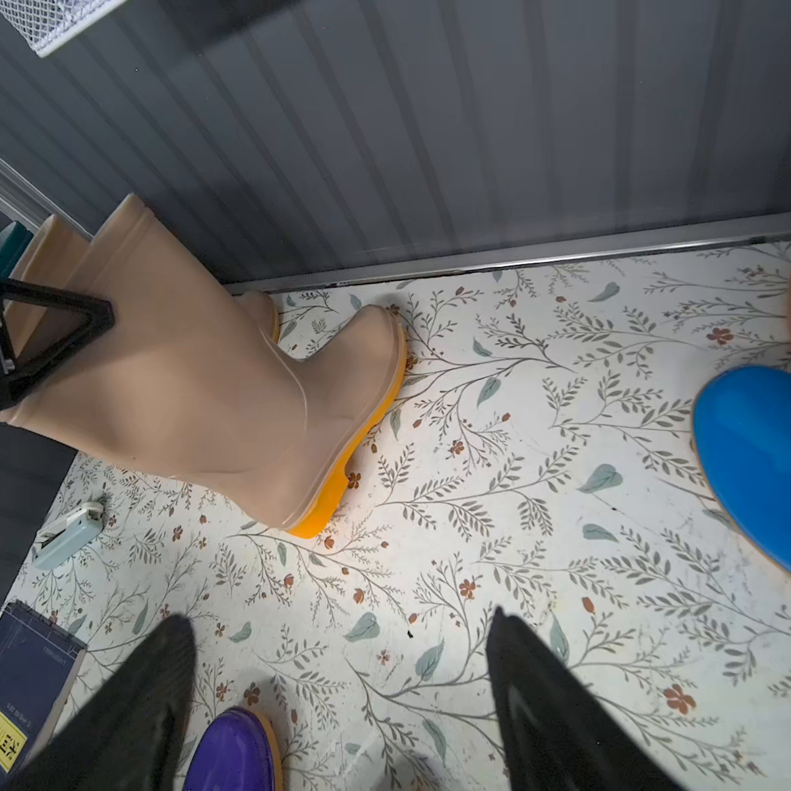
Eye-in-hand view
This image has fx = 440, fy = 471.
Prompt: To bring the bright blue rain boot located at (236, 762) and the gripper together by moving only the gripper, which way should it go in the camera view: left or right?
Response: left

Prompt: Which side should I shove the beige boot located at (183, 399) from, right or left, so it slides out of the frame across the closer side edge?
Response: right

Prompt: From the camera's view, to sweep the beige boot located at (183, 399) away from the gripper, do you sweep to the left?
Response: yes

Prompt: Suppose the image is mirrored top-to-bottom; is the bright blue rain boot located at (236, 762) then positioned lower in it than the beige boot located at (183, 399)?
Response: no

